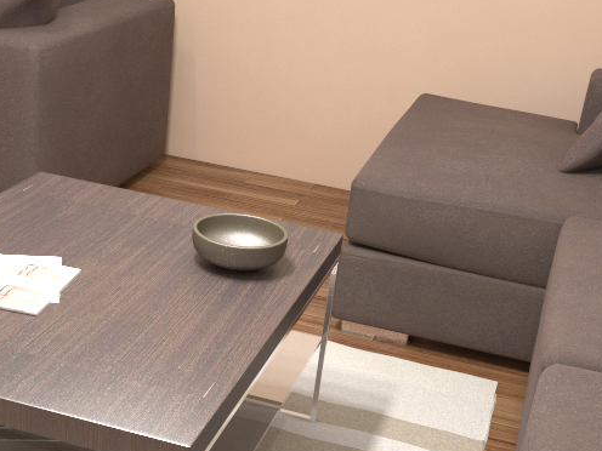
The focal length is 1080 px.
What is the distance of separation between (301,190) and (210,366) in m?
2.84

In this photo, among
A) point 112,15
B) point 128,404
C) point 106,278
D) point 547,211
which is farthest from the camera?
point 112,15

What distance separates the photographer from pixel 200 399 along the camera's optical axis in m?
1.89

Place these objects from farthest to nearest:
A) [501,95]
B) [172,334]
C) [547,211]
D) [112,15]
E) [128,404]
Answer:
[501,95] > [112,15] > [547,211] > [172,334] > [128,404]

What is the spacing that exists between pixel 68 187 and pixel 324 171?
86.1 inches

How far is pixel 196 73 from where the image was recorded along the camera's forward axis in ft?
16.1

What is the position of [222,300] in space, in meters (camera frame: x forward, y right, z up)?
(2.29, -0.17, -0.16)

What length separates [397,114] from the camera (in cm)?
473

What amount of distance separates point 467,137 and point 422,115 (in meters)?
0.35

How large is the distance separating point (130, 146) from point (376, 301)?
1479mm

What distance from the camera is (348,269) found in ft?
11.2

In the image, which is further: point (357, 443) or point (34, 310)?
point (357, 443)

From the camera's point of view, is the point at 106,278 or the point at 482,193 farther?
the point at 482,193

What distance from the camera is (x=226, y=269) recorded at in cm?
244

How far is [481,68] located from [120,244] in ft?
8.11

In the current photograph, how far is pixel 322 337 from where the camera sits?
2.83 metres

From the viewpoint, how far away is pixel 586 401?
2068 millimetres

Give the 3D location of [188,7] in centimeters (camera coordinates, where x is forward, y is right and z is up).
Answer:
(482, -50, 96)

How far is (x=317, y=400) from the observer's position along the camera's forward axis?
9.53ft

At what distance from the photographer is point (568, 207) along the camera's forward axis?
3200mm

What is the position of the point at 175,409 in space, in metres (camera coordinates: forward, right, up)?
(1.84, -0.22, -0.32)

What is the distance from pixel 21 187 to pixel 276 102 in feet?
7.22

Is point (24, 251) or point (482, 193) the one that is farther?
point (482, 193)
